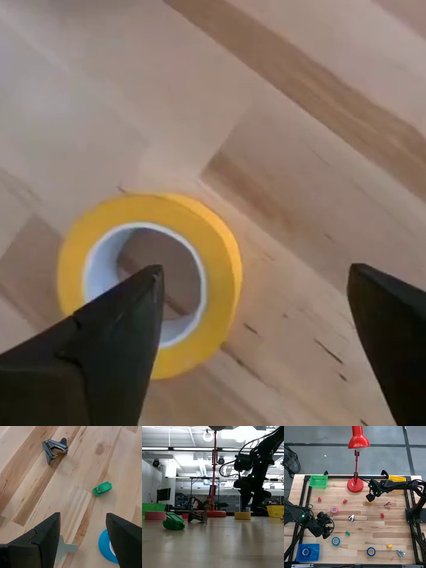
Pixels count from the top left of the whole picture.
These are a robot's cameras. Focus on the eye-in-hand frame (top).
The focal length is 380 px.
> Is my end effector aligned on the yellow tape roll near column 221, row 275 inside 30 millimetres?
yes
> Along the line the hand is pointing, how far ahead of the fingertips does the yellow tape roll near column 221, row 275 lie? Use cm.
1.2
